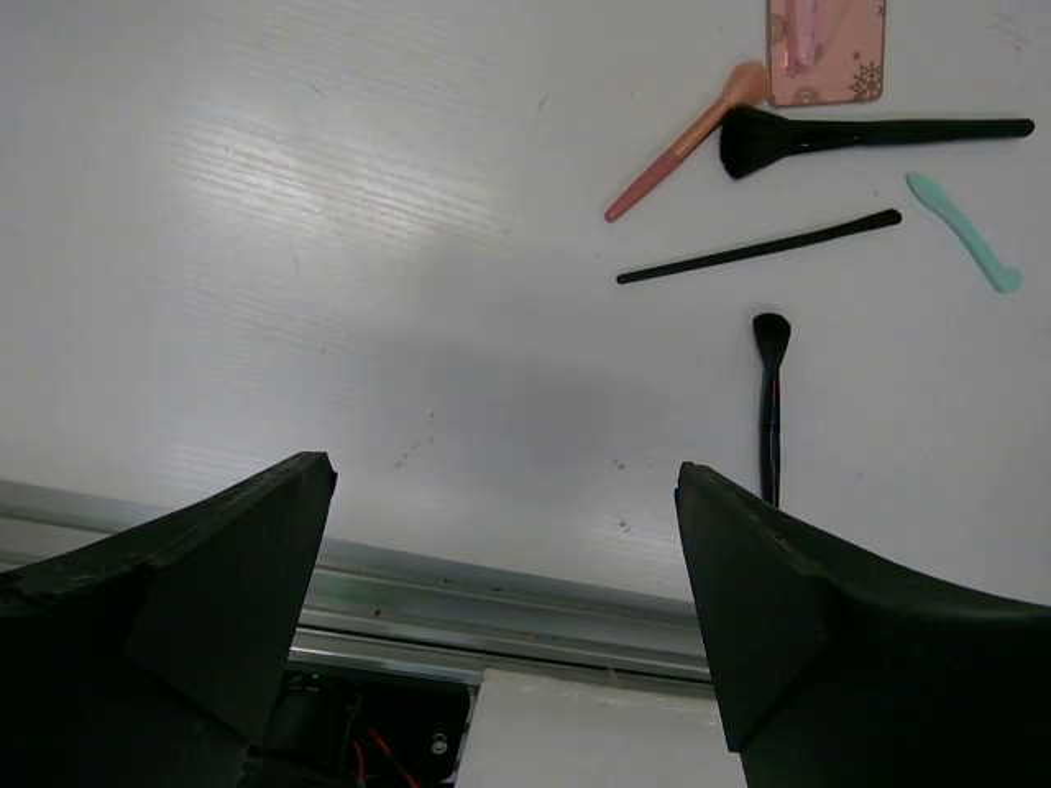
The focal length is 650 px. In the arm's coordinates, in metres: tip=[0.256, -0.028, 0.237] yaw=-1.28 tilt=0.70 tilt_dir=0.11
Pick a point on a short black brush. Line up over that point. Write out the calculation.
Short black brush: pixel (761, 138)
Where the gripper would land: (459, 352)
Offset right in the picture ≈ 0.171 m
Offset up in the picture ≈ 0.121 m
Picture right, in the arm's axes = (cos(yaw), sin(yaw)) = (cos(-1.28), sin(-1.28)) = (0.287, -0.958)
Picture up, in the arm's axes = (-sin(yaw), cos(yaw)) = (0.958, 0.287)
Move = offset right × picture right + offset up × picture up = 0.171 × (0.287, -0.958) + 0.121 × (0.958, 0.287) = (0.165, -0.129) m
Goal = tip + move = (0.256, -0.028) + (0.165, -0.129) = (0.421, -0.157) m
Distance to move = √(0.165² + (-0.129)²) = 0.209 m
Lined up to begin with (within 0.02 m)? 0.209 ≥ 0.02, so no
